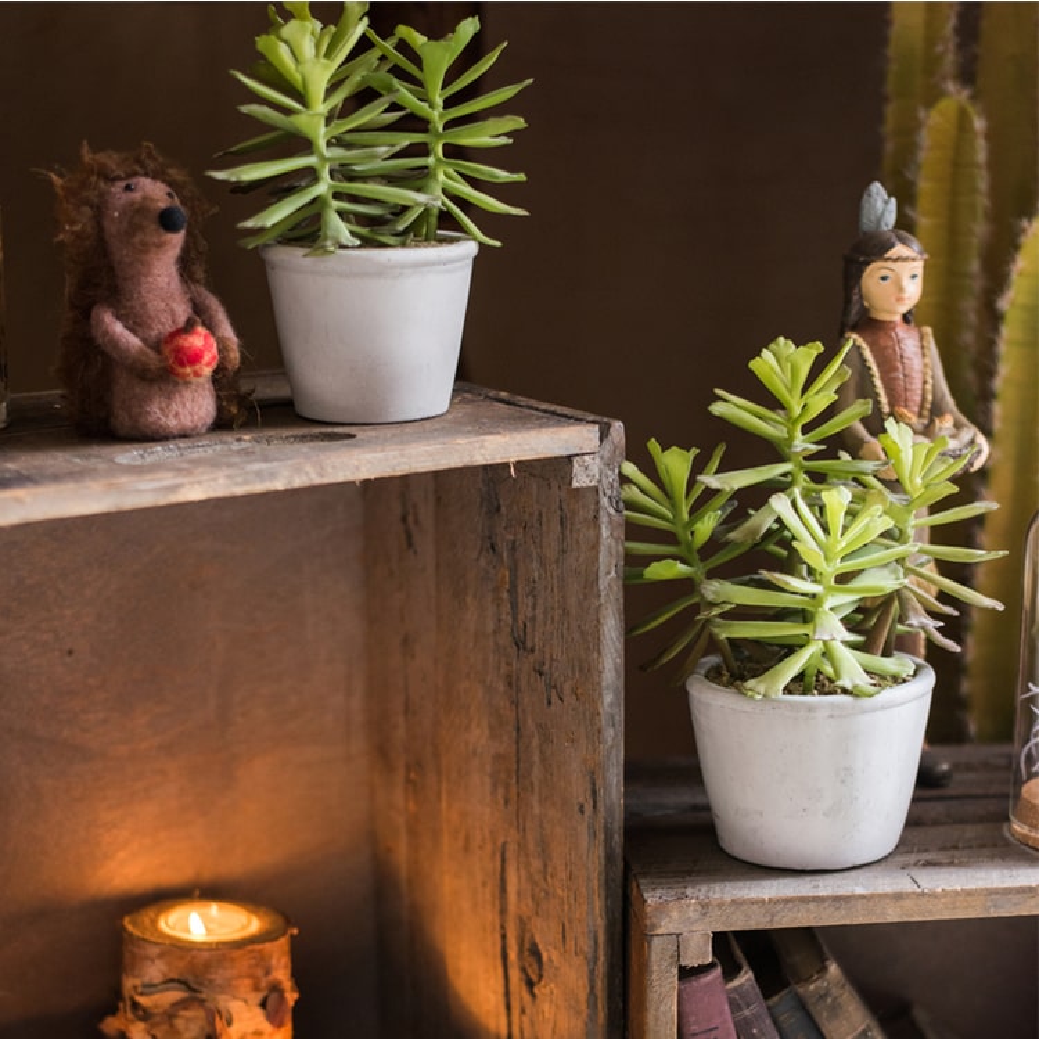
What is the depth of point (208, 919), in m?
1.341
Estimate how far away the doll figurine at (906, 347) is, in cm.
129.0
